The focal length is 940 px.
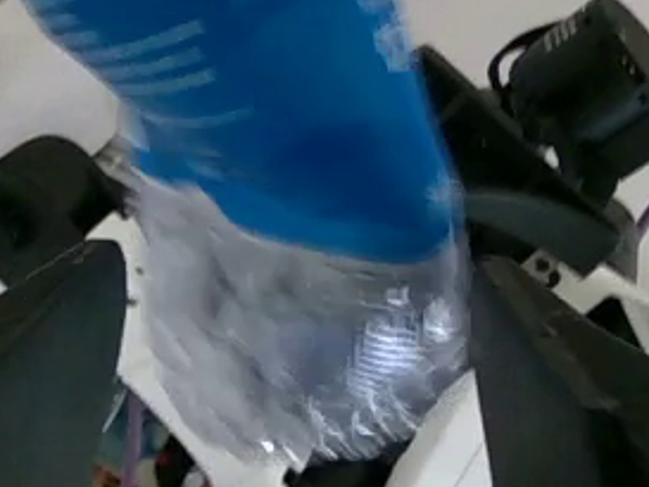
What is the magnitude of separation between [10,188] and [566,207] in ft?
1.089

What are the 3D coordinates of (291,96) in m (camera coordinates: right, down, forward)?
(-0.006, -0.026, 0.164)

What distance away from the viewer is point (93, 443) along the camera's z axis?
0.135 metres

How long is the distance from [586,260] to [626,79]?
0.099 meters

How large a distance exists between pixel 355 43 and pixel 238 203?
4.1 cm

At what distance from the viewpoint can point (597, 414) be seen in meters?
0.081

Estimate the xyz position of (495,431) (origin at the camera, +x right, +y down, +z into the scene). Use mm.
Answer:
(22, 24, 124)

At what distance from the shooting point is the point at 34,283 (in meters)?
0.123

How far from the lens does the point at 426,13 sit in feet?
2.283

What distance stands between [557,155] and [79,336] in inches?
12.78

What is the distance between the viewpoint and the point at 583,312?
14.26 inches

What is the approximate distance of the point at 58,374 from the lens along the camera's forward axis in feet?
0.380

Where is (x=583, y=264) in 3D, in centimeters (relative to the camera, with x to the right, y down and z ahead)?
(9.3, 0.7, 33.6)

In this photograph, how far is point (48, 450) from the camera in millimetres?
113

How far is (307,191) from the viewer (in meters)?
0.176

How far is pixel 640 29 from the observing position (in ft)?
1.335

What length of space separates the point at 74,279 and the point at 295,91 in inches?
2.26

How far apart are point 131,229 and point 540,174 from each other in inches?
11.91
